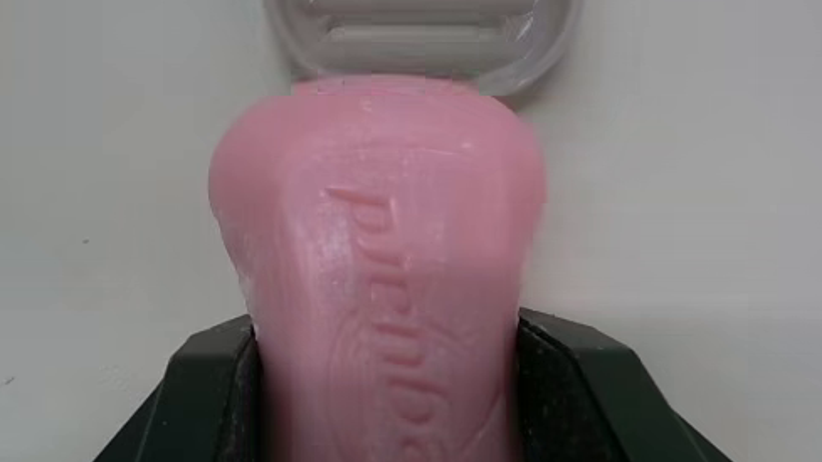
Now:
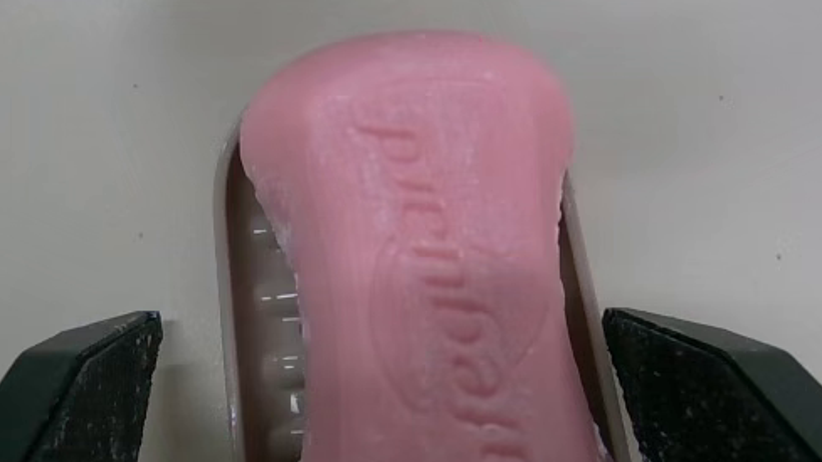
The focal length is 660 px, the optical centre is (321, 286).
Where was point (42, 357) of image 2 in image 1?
on the gripper
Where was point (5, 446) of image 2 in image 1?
on the gripper
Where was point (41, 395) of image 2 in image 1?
on the gripper
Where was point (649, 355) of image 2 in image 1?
on the gripper
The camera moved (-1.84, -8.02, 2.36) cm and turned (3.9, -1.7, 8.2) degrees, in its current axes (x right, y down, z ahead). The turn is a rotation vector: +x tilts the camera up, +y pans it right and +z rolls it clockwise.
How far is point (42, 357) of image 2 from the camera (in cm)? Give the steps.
In image 1: it moves with the camera, so can't triangulate
Depth by eye ≈ 7.4 cm
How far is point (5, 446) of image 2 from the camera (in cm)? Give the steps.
In image 1: it moves with the camera, so can't triangulate
Depth by eye ≈ 6.1 cm
